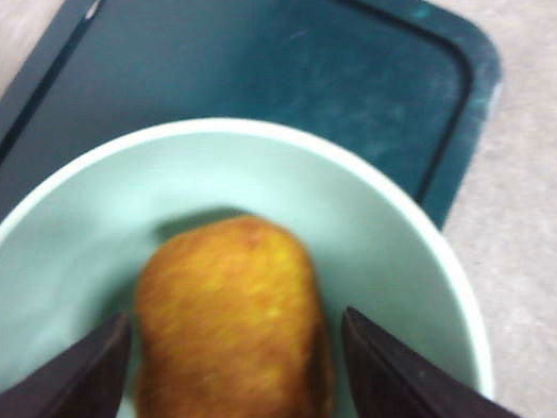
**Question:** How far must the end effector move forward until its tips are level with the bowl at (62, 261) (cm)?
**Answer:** 1.8 centimetres

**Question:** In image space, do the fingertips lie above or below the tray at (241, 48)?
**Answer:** Below

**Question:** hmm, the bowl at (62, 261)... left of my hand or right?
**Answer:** Left

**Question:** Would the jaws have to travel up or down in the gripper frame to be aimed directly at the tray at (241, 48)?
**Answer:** Up

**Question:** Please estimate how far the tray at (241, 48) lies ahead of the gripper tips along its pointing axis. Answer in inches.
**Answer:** 3.8 inches

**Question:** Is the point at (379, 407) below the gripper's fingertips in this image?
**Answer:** Yes

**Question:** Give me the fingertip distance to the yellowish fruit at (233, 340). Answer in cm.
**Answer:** 0.5 centimetres

